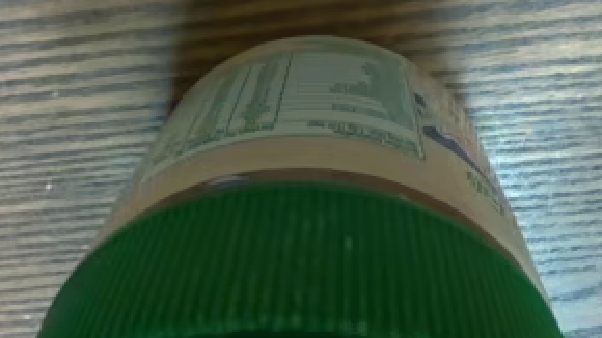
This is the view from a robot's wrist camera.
Next: pixel column 46, row 233 or pixel column 214, row 285, which is closer to the camera? Between pixel column 214, row 285 and pixel column 46, row 233, the nearer to the camera turns out to be pixel column 214, row 285.
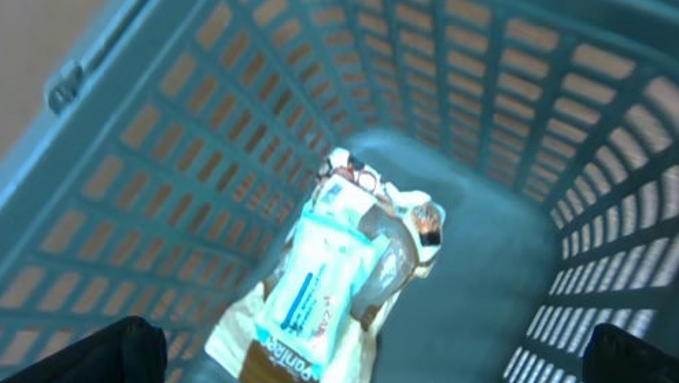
Next: pixel column 111, row 4 or pixel column 376, row 173, which is closer to the camera? Between pixel column 376, row 173 and pixel column 111, row 4, the nearer to the camera turns out to be pixel column 111, row 4.
